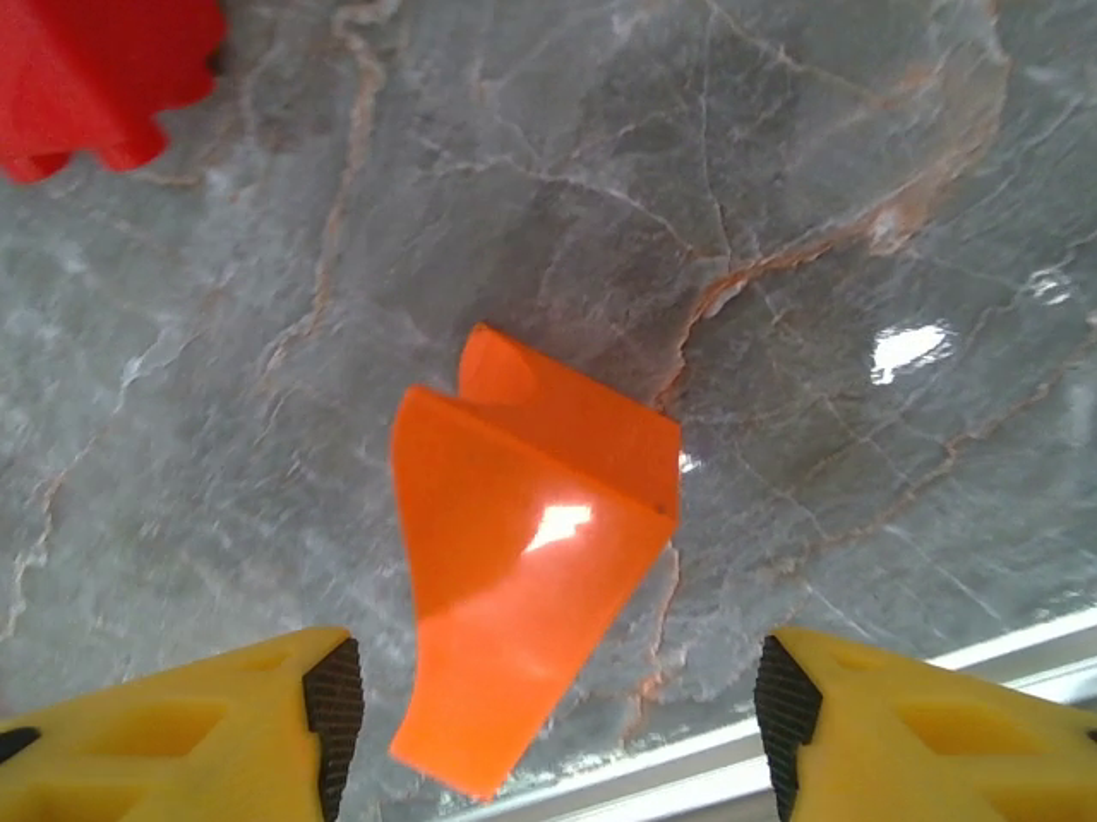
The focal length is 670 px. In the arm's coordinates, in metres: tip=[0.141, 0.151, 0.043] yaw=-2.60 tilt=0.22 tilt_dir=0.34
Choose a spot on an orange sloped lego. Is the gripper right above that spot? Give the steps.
Orange sloped lego: at (532, 583)
Spot straight below the gripper: (559, 652)
Offset right in the picture: about -0.004 m
Offset up in the picture: about 0.011 m
Picture right, in the arm's axes = (cos(yaw), sin(yaw)) = (cos(-2.60), sin(-2.60)) = (-0.857, -0.516)
Picture up, in the arm's axes = (-sin(yaw), cos(yaw)) = (0.516, -0.857)
Move = offset right * picture right + offset up * picture up = -0.004 * (-0.857, -0.516) + 0.011 * (0.516, -0.857) = (0.009, -0.007) m
Target = tip + move = (0.141, 0.151) + (0.009, -0.007) = (0.150, 0.144) m
Distance to move = sqrt(0.009^2 + (-0.007)^2) = 0.011 m
Lined up (within 0.02 m)? 0.011 < 0.02, so yes
